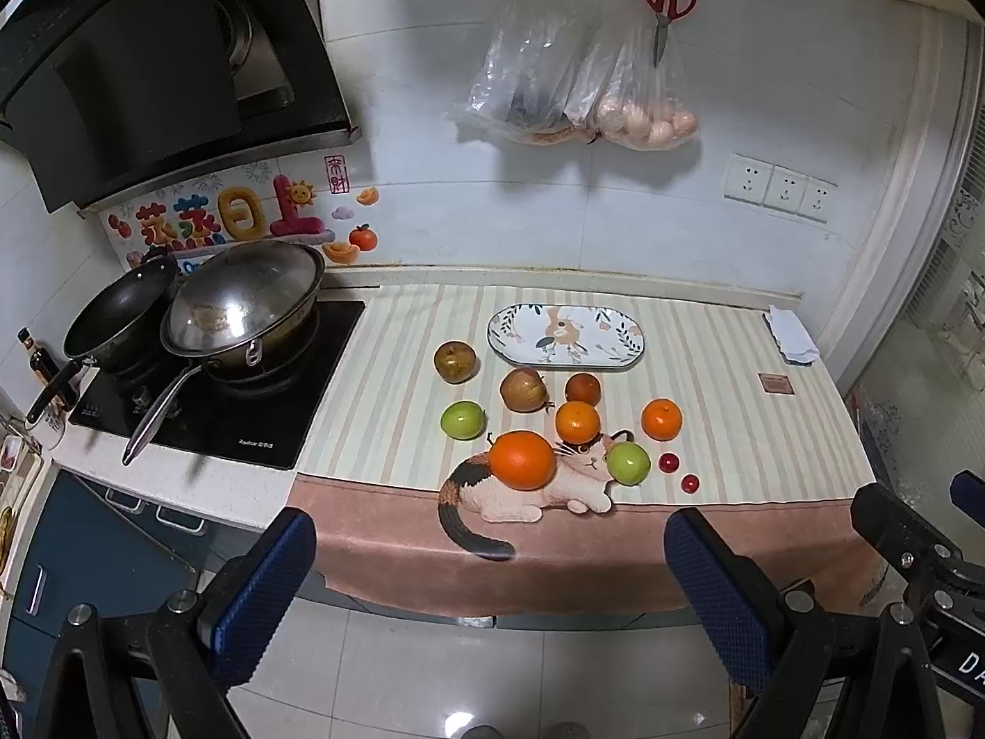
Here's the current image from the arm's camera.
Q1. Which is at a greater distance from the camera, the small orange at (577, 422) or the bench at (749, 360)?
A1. Farther: the bench

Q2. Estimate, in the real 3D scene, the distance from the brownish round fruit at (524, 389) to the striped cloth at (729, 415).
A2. About 35.0 centimeters.

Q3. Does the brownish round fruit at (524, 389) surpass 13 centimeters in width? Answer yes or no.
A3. no

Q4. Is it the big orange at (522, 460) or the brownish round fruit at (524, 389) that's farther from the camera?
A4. The brownish round fruit sits farther back.

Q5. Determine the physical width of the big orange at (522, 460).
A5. 8.5 centimeters wide.

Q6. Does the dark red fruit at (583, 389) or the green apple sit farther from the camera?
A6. The dark red fruit is the more distant one.

